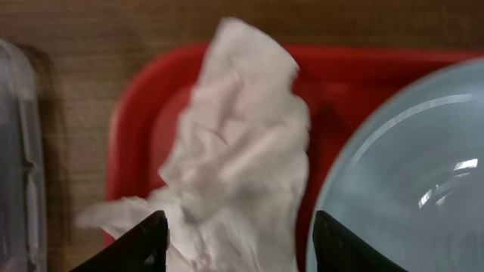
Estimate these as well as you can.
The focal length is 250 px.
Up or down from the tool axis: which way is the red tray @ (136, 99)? Shift up.
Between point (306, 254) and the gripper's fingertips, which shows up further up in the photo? In the photo, the gripper's fingertips appear further up.
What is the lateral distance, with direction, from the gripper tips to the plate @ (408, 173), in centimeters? About 8.6 centimeters right, I think.
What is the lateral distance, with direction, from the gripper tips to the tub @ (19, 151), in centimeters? About 11.3 centimeters left, I think.
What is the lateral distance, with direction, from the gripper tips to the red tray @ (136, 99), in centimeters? About 5.1 centimeters left, I think.
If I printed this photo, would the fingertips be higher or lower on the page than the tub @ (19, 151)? The fingertips are lower in the photo.
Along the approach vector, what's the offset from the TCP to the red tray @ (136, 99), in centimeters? 4.4 centimeters in the pointing direction.
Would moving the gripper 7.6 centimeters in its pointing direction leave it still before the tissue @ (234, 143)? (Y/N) N.
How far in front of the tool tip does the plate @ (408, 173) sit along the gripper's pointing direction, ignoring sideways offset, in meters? Around 0.033 meters forward.
